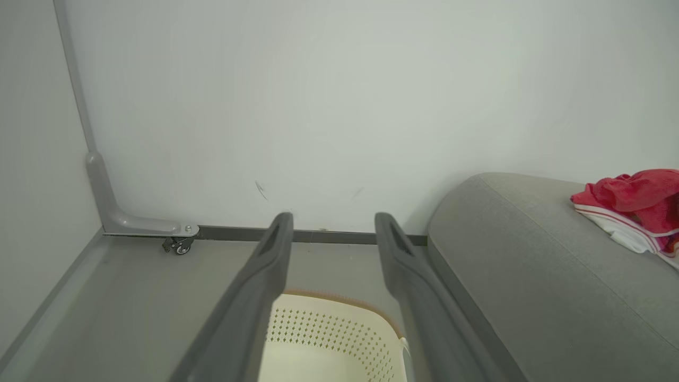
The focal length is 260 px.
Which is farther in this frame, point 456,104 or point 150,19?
point 456,104

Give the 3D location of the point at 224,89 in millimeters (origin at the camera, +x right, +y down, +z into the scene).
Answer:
(-220, -184, 494)

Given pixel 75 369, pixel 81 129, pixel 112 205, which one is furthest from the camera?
pixel 112 205

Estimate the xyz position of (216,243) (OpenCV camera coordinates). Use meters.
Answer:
(-0.312, 0.147, 0.664)

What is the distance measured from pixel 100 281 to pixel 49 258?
144mm

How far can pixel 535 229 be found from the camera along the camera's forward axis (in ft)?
1.578

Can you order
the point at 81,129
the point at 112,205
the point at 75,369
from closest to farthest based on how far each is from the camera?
1. the point at 75,369
2. the point at 81,129
3. the point at 112,205

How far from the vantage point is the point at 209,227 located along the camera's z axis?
2.158ft

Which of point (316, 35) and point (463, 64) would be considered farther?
point (463, 64)

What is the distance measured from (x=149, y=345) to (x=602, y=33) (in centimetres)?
111.9

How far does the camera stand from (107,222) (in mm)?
531

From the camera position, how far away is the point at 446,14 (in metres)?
0.487

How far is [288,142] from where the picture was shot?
578 millimetres

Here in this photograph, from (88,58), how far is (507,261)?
84.3cm

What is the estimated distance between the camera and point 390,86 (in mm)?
547

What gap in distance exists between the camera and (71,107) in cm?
41.9

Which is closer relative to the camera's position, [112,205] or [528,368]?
[528,368]

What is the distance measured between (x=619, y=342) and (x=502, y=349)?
0.209 metres

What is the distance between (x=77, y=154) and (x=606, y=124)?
1.249 metres

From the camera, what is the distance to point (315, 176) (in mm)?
640

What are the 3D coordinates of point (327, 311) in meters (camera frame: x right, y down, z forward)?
(-0.021, 0.218, 0.453)

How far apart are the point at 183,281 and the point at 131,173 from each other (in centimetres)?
25.7

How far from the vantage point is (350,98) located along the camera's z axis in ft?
1.797
